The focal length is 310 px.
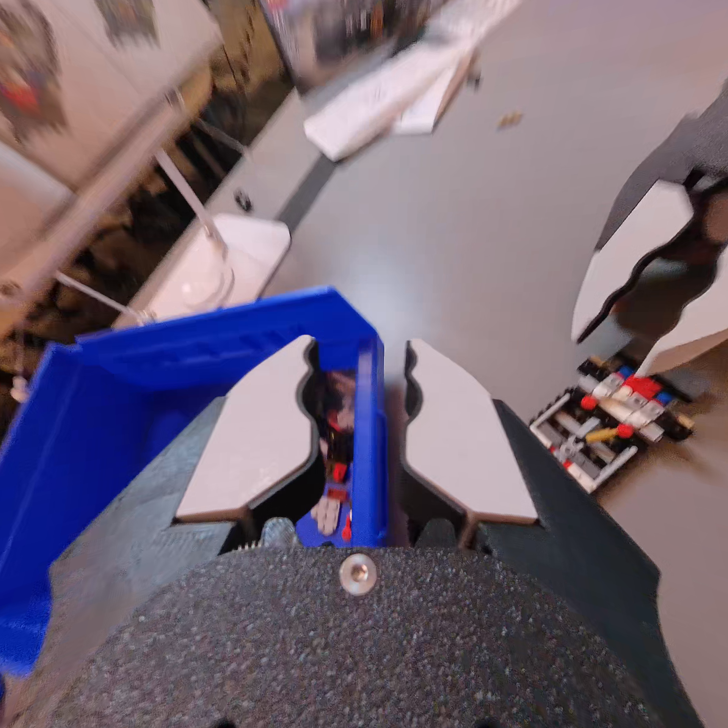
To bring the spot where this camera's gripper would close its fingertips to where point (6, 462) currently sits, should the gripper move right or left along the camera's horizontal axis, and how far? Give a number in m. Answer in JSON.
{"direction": "left", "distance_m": 0.281}

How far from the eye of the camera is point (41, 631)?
0.639 feet

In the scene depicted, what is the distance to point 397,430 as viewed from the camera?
0.828 ft

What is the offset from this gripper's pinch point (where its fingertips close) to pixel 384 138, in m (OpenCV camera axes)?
(0.028, -0.283, 0.252)

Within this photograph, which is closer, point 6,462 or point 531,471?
point 531,471

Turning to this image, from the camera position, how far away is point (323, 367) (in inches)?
11.17

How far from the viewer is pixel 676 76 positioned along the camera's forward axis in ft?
0.948

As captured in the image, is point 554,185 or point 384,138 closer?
point 554,185

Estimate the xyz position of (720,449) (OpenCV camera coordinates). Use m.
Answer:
(0.215, 0.051, 0.184)

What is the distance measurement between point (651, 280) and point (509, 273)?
3.87 inches

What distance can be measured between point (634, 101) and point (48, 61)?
1.562 feet

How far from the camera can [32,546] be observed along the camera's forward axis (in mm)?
248

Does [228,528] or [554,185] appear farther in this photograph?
[554,185]

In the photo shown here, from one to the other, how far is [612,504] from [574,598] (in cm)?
19.2

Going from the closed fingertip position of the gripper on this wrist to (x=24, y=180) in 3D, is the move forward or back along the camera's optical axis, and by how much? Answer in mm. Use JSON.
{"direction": "forward", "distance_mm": 57}

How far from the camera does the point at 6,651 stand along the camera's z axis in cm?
17.7

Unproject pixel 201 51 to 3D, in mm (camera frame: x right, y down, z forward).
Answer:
(-131, -253, 247)

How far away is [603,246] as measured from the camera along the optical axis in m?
0.187

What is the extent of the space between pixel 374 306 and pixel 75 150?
249mm

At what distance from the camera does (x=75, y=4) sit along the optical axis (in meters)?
0.197

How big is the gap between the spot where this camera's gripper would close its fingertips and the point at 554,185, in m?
0.282

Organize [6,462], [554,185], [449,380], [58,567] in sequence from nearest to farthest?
[449,380], [58,567], [6,462], [554,185]

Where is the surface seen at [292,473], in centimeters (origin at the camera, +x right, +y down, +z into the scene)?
(-1.6, 2.5, 6.9)

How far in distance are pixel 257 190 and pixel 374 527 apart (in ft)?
1.538

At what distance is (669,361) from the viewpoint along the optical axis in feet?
0.562

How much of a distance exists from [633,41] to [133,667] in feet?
1.857

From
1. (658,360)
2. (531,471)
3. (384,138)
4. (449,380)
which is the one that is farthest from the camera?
(384,138)
